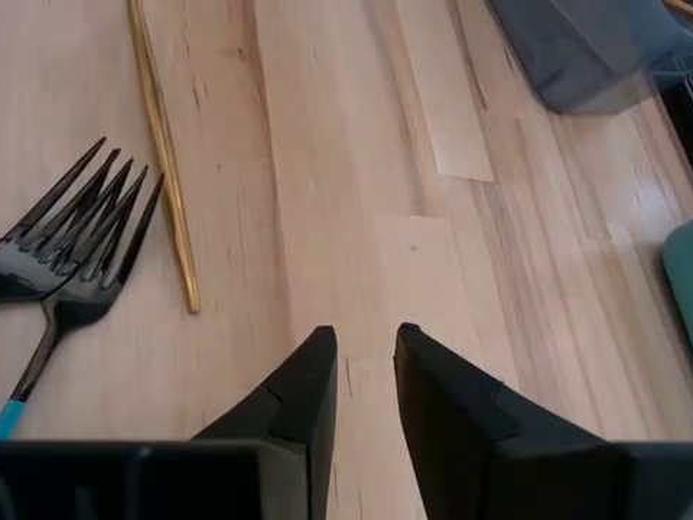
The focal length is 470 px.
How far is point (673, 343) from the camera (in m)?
0.290
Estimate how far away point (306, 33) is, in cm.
23.6
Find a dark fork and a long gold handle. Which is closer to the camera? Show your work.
Dark fork: at (77, 305), depth ≈ 14.3 cm
Long gold handle: at (160, 132), depth ≈ 17.8 cm
Compare the depths: 14.3 < 17.8
Answer: dark fork
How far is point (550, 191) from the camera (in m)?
0.286
